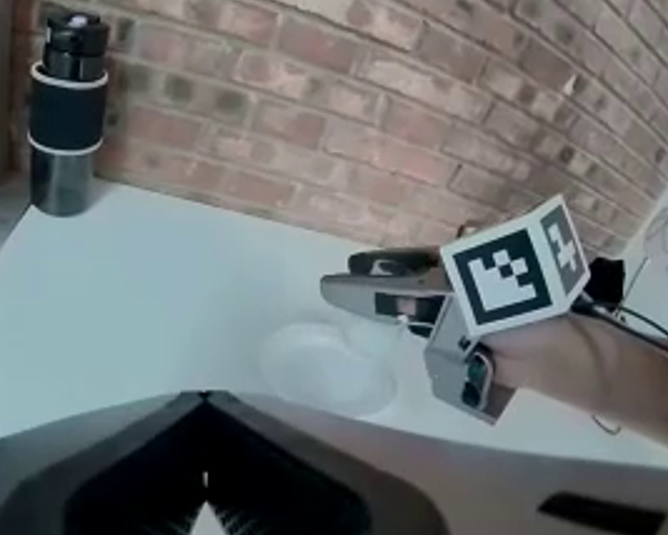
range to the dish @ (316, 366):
43.9 cm.
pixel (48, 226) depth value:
37.7 cm.
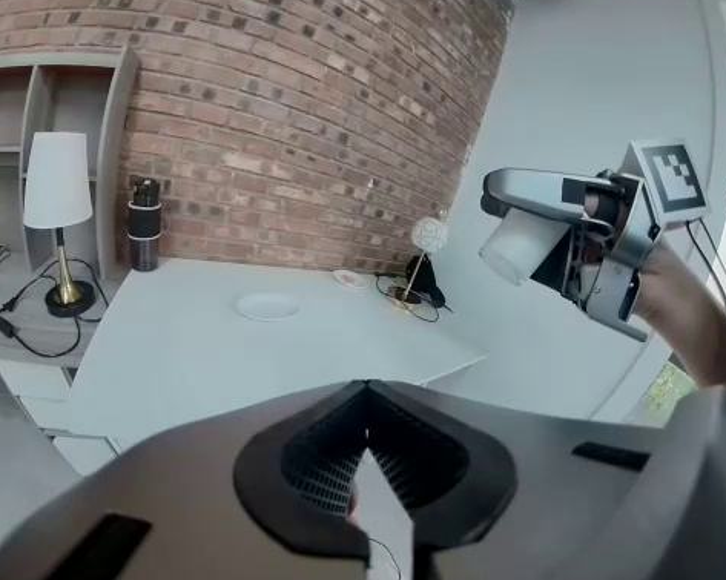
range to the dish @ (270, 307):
61.2 cm.
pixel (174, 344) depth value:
38.6 cm.
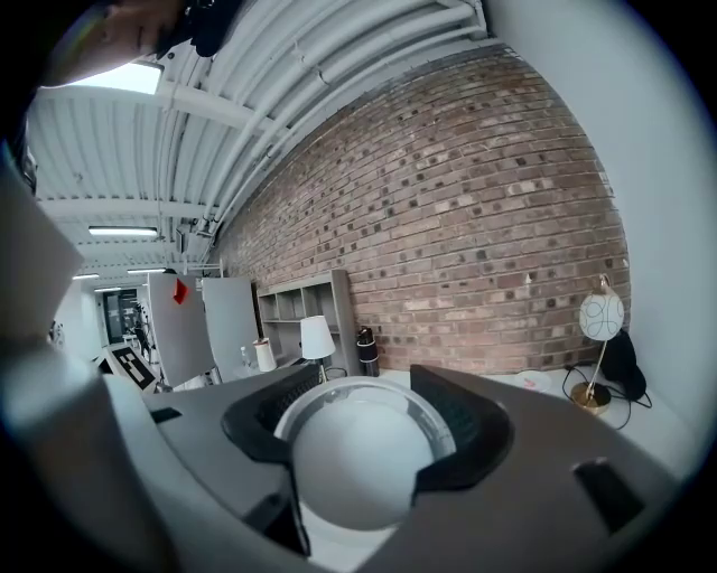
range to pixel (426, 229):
71.2 cm.
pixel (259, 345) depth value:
101.9 cm.
